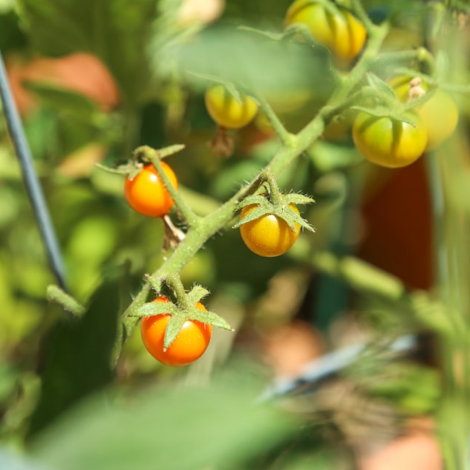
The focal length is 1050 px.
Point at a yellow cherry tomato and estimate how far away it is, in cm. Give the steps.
Position in the image: (389, 140)
Endpoints: (352, 132), (424, 147)
Size in pixels = √((424 − 352)² + (147 − 132)²) = 74 px
Real size ≈ 1.7 cm
Depth = focal length × real size / size in pixels = 1050 × 1.7 / 74 = 24.1 cm
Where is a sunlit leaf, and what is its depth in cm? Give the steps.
Position in the image: (254, 62)
Endpoints: (165, 49), (332, 74)
Size in pixels = √((332 − 165)² + (74 − 49)²) = 169 px
Real size ≈ 3.6 cm
Depth = focal length × real size / size in pixels = 1050 × 3.6 / 169 = 22.4 cm
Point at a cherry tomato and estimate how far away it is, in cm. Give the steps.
Position in the image: (329, 28)
Endpoints: (291, 6), (362, 47)
Size in pixels = √((362 − 291)² + (47 − 6)²) = 82 px
Real size ≈ 2.0 cm
Depth = focal length × real size / size in pixels = 1050 × 2.0 / 82 = 25.6 cm
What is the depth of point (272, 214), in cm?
21.8
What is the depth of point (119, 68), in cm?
31.0
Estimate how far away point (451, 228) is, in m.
0.328
